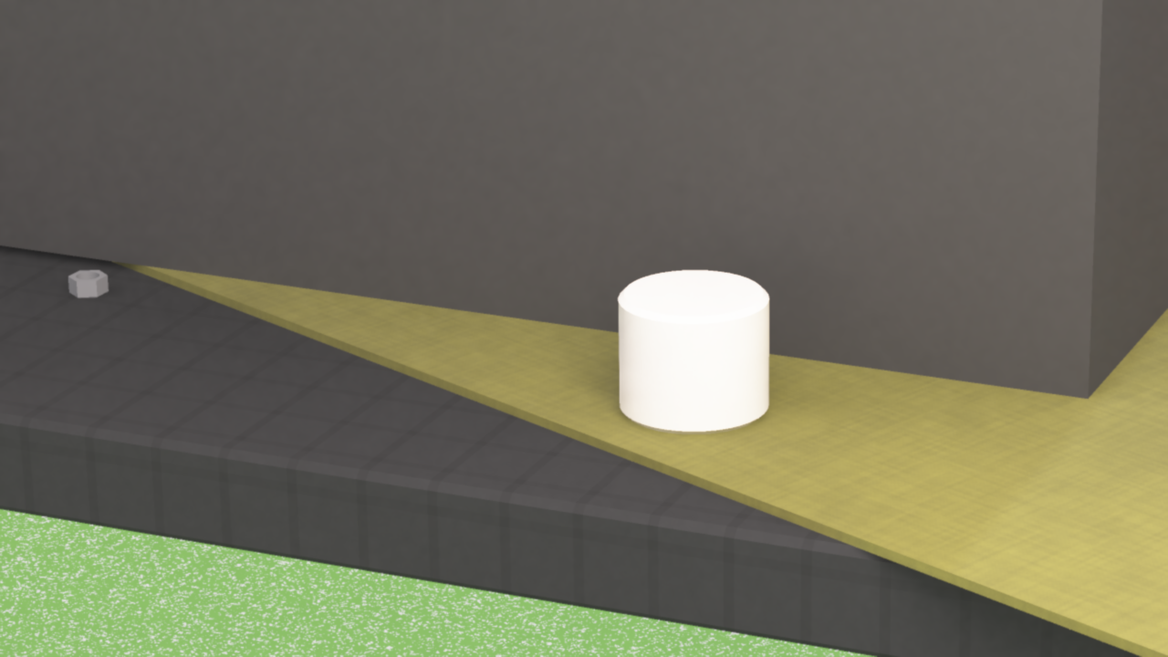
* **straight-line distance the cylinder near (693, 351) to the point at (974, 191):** 8.6 centimetres
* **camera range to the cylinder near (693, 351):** 85.7 centimetres
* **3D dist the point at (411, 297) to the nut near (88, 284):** 9.4 centimetres
